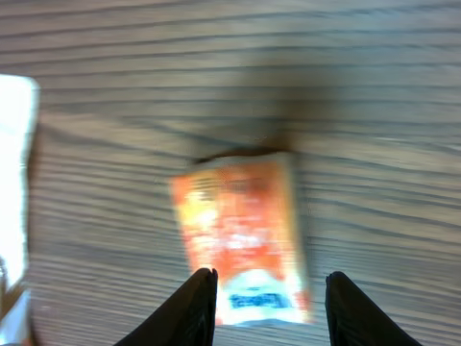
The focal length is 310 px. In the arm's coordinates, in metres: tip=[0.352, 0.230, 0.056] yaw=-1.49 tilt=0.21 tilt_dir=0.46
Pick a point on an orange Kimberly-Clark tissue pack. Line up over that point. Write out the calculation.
Orange Kimberly-Clark tissue pack: at (232, 195)
Spot straight below the gripper: (280, 238)
Error right in the image ≈ -0.020 m
Error up in the image ≈ 0.018 m
Image right, in the arm's axes = (cos(yaw), sin(yaw)) = (cos(-1.49), sin(-1.49)) = (0.081, -0.997)
Image up, in the arm's axes = (-sin(yaw), cos(yaw)) = (0.997, 0.081)
Move = error right * image right + error up * image up = -0.020 * (0.081, -0.997) + 0.018 * (0.997, 0.081) = (0.016, 0.021) m
Target = tip + move = (0.352, 0.230) + (0.016, 0.021) = (0.368, 0.251) m
Length of the move = sqrt(0.016^2 + 0.021^2) = 0.026 m
Lined up already (within 0.02 m)? 0.026 >= 0.02, so no
